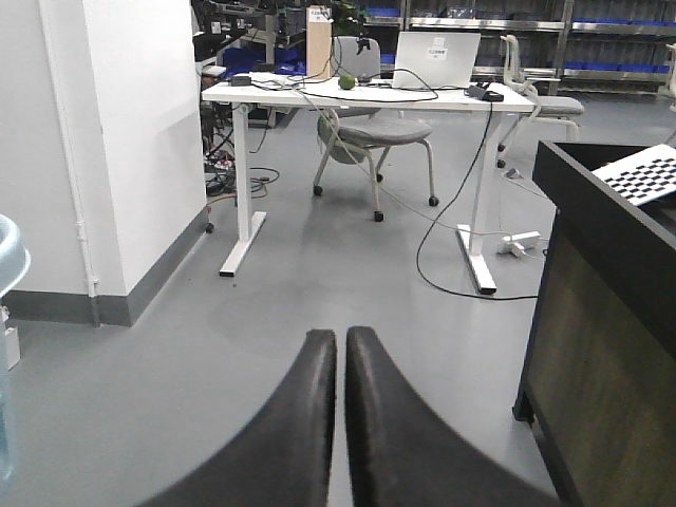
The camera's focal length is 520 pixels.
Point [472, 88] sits two hundred six centimetres from the camera.
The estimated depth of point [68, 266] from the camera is one hundred seventy-one centimetres.
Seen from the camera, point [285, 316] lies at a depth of one hundred eighty-six centimetres.
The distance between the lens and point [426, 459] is seven centimetres.
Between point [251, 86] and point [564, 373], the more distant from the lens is point [251, 86].
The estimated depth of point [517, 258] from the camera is two hundred thirty-nine centimetres.
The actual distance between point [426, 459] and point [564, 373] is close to one hundred twenty-two centimetres.
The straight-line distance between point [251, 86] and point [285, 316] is eighty-nine centimetres.
